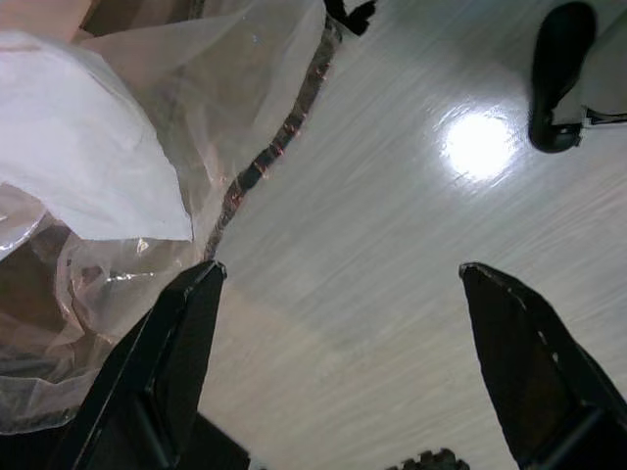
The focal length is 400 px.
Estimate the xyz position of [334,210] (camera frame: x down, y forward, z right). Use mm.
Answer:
(-37, 640, 28)

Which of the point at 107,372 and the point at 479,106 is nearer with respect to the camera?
the point at 107,372

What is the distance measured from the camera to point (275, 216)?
2.182ft

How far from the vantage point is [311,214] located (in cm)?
64.9

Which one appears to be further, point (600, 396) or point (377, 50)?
point (377, 50)

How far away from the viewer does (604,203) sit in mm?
540

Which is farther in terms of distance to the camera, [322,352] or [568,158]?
[322,352]

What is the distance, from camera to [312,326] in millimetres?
750

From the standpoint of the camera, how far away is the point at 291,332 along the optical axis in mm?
770

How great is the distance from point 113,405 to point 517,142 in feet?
1.953

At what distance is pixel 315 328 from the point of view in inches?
29.46

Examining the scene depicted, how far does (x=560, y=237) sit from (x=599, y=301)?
13.0cm

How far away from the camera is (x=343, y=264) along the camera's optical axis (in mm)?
675

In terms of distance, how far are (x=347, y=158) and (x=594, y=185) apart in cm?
34.0

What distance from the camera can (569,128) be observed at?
519 mm

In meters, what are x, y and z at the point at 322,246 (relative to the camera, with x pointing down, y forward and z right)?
(0.022, 0.665, 0.010)

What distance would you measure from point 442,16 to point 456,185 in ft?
0.748
